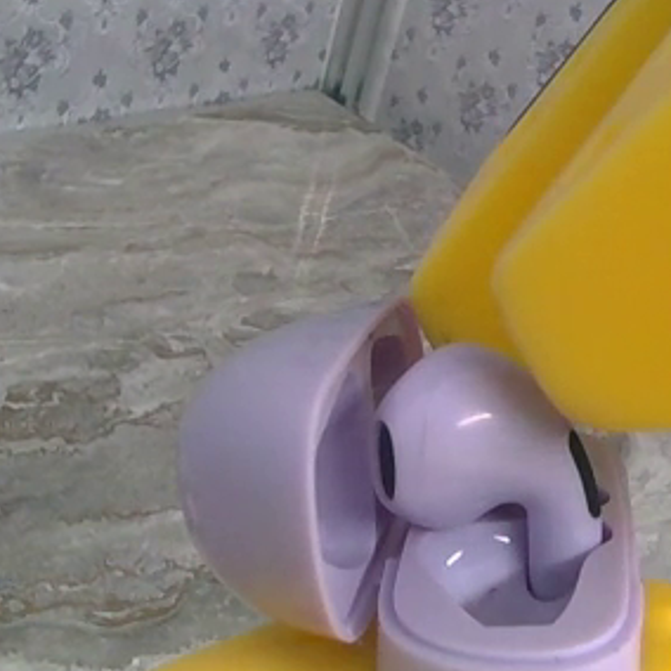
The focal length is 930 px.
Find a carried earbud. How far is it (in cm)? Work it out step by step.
Location: (471, 443)
Opposite edges: (386, 398), (601, 523)
Span in the image = √((601 − 386)² + (523 − 398)²) = 249 px
Physical span ≈ 1.9 cm
Depth = focal length × physical span / span in the image = 930 × 1.9 / 249 = 7.1 cm
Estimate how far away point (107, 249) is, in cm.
52.5
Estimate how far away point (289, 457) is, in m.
0.063
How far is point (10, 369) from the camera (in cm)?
42.7
